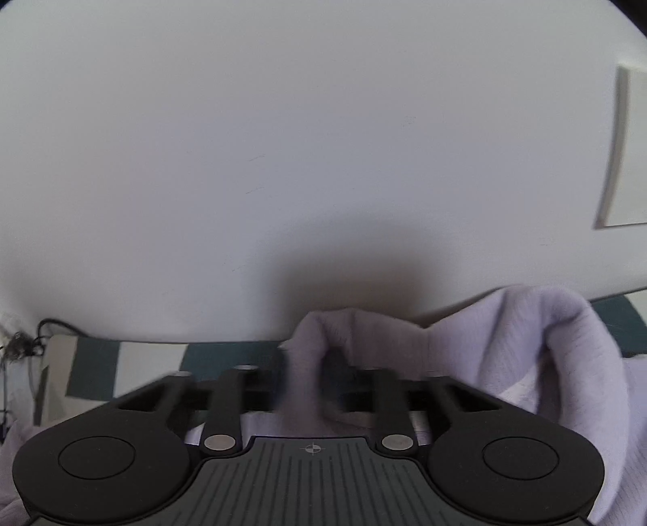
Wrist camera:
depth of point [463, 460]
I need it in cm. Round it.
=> From the viewpoint of this photo, point [463, 460] is 5 cm away.
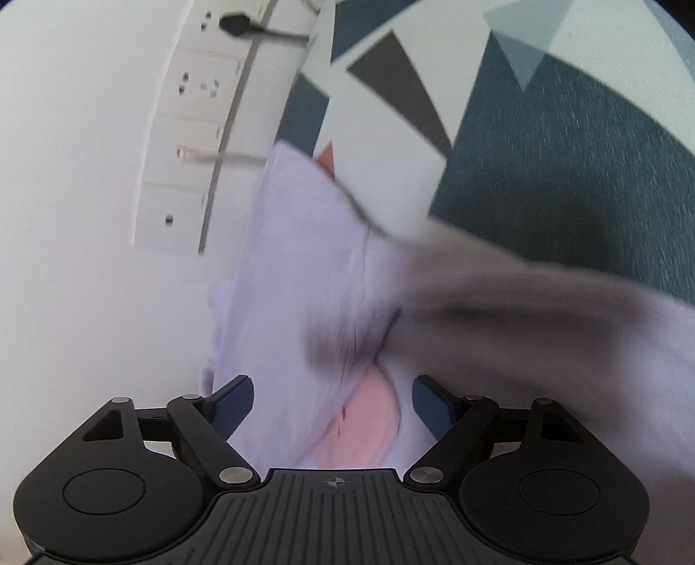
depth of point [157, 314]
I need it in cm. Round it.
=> From the viewpoint of this photo, point [157, 314] is 35 cm away.
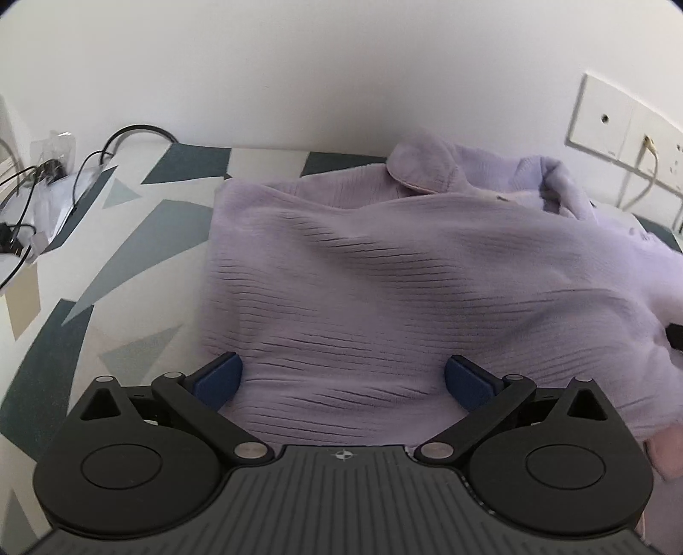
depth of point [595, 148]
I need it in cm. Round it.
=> From the viewpoint of this photo, point [595, 148] is 26 cm away.
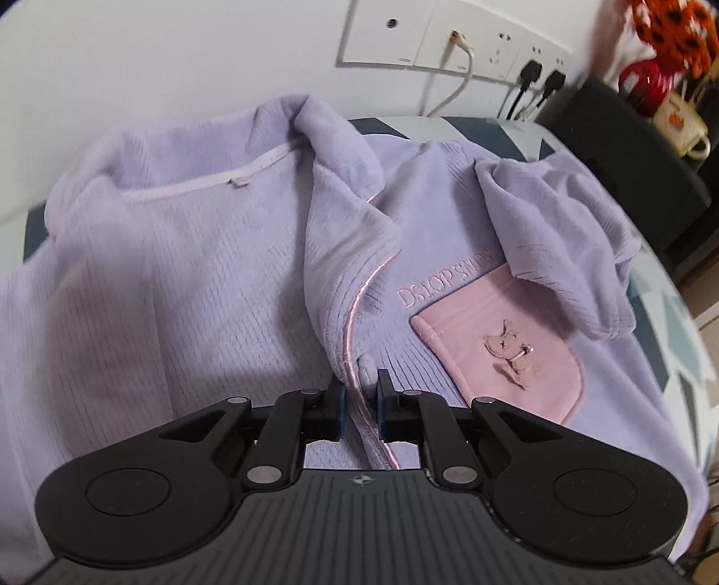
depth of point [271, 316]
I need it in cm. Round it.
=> From the viewpoint of this photo, point [271, 316] is 16 cm away.
